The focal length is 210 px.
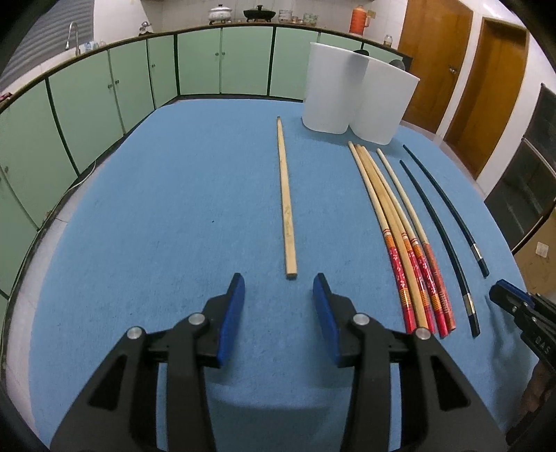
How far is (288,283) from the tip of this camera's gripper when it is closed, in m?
0.008

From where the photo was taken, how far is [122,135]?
44.57 inches

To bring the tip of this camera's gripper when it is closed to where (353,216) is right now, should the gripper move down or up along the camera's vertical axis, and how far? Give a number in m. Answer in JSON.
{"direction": "up", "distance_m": 0.044}

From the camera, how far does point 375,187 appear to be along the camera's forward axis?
0.662 ft

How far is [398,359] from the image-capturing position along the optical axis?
2.52 inches

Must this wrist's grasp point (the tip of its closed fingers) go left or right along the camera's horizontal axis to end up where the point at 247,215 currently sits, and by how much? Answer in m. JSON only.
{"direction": "left", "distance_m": 0.024}

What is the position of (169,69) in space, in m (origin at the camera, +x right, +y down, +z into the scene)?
(-1.028, -1.484, 1.388)

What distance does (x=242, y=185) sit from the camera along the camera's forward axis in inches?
7.40

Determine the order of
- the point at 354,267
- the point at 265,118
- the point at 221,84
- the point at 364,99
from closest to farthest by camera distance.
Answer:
the point at 354,267 → the point at 364,99 → the point at 265,118 → the point at 221,84

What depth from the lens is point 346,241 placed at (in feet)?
0.53

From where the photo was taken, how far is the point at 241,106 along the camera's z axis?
1.032ft

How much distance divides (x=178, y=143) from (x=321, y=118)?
0.19 m

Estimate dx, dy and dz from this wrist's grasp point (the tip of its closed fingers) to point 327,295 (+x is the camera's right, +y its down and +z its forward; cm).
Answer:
(2.4, -0.1, -3.1)

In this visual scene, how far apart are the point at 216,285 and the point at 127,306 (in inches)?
2.58

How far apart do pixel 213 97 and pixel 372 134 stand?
2053 mm

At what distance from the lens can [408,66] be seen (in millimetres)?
1205

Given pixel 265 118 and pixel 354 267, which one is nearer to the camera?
pixel 354 267

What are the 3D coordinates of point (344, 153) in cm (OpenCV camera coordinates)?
(8.2, -9.3, 24.5)

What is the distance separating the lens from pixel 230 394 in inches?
3.40

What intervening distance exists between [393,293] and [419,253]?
0.05 metres

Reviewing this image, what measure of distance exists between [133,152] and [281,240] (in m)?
0.22

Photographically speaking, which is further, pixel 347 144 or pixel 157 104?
pixel 157 104

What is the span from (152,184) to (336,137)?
0.24m

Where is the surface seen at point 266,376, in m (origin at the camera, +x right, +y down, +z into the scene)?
(-0.007, 0.081, 0.096)

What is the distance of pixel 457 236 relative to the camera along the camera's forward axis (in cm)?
17.8

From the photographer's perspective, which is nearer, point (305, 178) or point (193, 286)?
point (193, 286)

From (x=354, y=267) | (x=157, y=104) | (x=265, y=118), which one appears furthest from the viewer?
(x=157, y=104)
